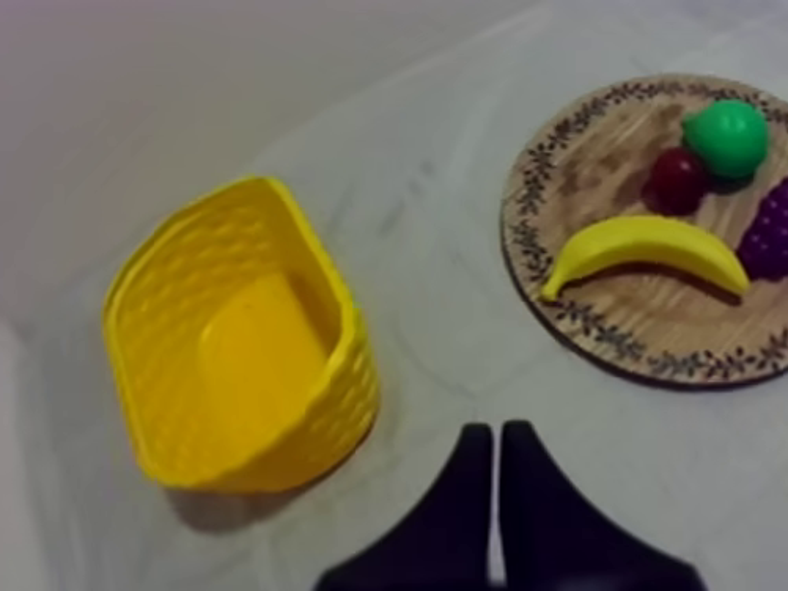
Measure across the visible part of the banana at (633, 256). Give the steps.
Actual size ≈ 13.3 cm
Endpoints: (557, 259), (734, 253)
Size in pixels = sqrt((734 - 557)^2 + (259 - 253)^2) = 177 px
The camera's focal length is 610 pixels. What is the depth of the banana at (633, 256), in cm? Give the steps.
Depth = focal length * actual size / size in pixels = 610 * 13.3 / 177 = 45.8 cm
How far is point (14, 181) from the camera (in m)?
0.490
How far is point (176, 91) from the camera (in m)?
0.540
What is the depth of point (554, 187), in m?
0.514
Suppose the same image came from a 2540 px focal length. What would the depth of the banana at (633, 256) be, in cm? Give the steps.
Depth = focal length * actual size / size in pixels = 2540 * 13.3 / 177 = 190.9 cm
